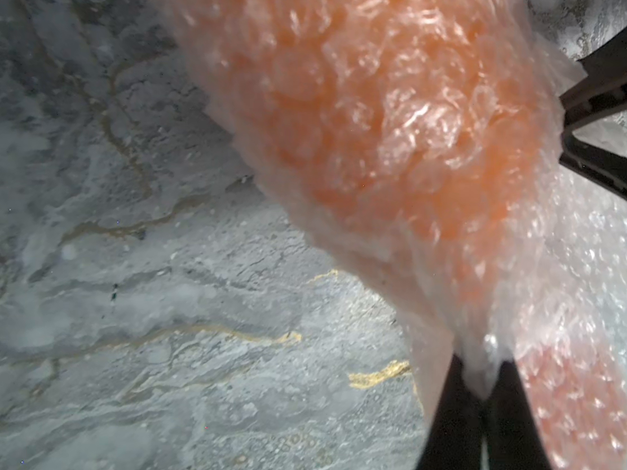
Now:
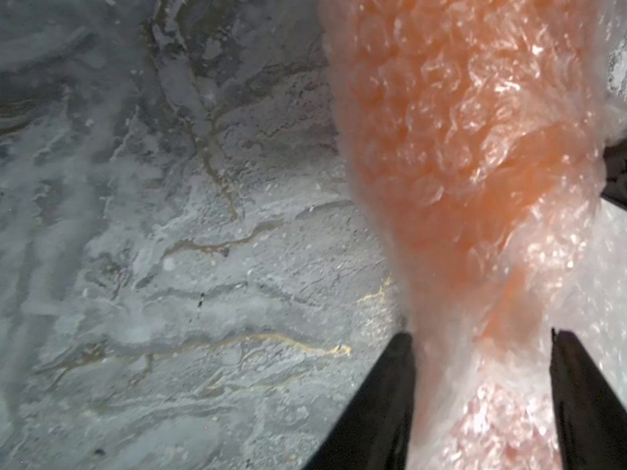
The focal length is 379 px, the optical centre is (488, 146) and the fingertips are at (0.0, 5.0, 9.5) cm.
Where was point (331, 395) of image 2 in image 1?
[282, 388]
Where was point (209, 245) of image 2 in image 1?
[119, 227]
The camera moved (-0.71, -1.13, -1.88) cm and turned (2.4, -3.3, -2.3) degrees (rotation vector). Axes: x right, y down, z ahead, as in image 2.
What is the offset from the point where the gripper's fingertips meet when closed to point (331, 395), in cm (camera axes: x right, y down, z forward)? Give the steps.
In image 1: (282, 388)
Lens distortion: small
Without the rotation = (282, 388) rotated by (-2.4, 3.3, 2.3) degrees = (295, 395)
Disparity in x = 295 − 331 = -36 px
Pixels from centre = 295 − 488 = -193 px
Depth = (focal length × move right − pixels from centre × move ahead) / disparity = (379 × (-0.71) − (-193) × (-1.88)) / (-36) = (-269.09 − 362.84) / (-36) = -631.93 / (-36) = 17.6 cm
Right of the camera ≈ -7.3 cm
Down from the camera ≈ 10.9 cm
Offset = (right, down, depth) − fingertips = (-7.3, 10.9, 17.6) − (0.0, 5.0, 9.5) = (-7.3, 5.9, 8.1) cm
Between the fingers? no
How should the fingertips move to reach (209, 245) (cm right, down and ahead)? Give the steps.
In image 1: (119, 227)
Lens distortion: small
Without the rotation = (119, 227) rotated by (-2.4, 3.3, 2.3) degrees = (153, 225)
Disparity in x = 153 − 209 = -56 px
Pixels from centre = 153 − 488 = -335 px
Depth = (focal length × move right − pixels from centre × move ahead) / disparity = (379 × (-0.71) − (-335) × (-1.88)) / (-56) = (-269.09 − 629.8) / (-56) = -898.89 / (-56) = 16.1 cm
Right of the camera ≈ -11.9 cm
Down from the camera ≈ 4.0 cm
Offset = (right, down, depth) − fingertips = (-11.9, 4.0, 16.1) − (0.0, 5.0, 9.5) = (-11.9, -1.0, 6.6) cm
Between the fingers? no
